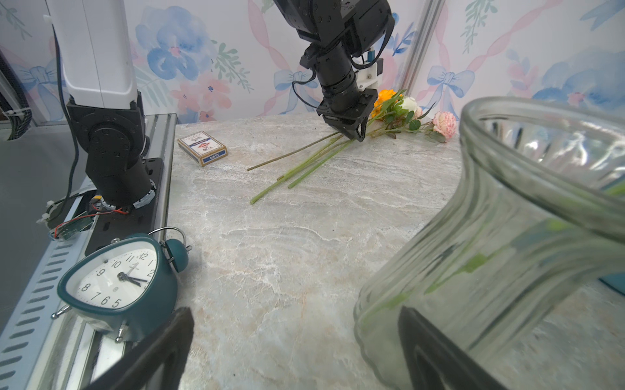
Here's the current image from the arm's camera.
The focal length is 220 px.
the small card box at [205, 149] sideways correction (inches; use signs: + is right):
-6.7
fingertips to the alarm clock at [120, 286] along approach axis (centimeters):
9.0
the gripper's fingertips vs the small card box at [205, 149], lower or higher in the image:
lower
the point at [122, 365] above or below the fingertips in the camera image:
below
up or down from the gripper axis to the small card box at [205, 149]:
down
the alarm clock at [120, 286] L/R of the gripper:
left
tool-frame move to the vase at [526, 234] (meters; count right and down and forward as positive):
0.093, -0.035, 0.009
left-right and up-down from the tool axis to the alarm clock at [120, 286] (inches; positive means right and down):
-6.5, 3.2
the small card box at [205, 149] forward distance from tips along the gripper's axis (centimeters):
36.0
